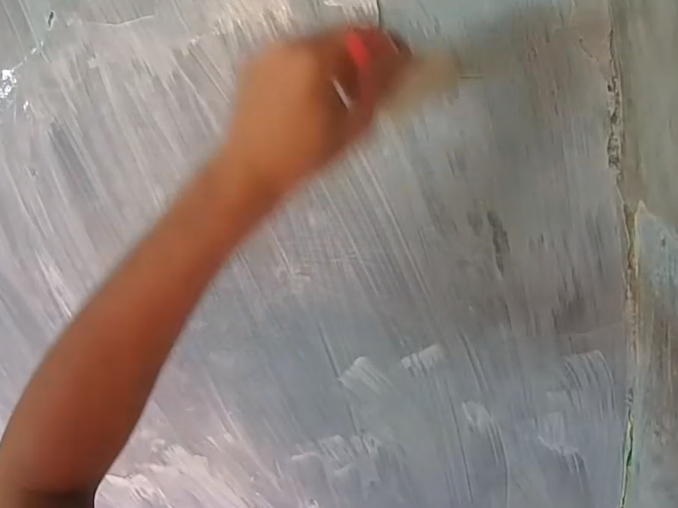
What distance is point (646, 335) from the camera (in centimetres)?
48.5

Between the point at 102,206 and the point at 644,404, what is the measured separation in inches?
24.70

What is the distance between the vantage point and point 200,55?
420mm

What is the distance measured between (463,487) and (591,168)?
436 millimetres

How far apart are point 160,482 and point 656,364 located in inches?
25.43

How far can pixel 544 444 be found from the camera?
58.9 cm

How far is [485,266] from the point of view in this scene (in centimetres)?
49.0

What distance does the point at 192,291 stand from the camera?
0.30 metres

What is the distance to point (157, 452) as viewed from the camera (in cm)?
63.2

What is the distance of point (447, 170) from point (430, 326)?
0.531 ft

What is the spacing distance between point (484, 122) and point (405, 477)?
44.6 cm

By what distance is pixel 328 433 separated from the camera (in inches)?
23.51

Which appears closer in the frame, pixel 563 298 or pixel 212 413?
pixel 563 298

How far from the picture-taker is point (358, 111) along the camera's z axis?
0.30 meters

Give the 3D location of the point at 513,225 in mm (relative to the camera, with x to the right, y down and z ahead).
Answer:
(162, -26, 473)

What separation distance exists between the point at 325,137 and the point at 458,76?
0.19 metres

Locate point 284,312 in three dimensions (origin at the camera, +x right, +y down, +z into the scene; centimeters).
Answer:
(-5.5, 5.9, 52.9)

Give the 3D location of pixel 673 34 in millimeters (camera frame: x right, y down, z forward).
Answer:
(236, -156, 296)

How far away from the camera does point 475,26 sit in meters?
0.40
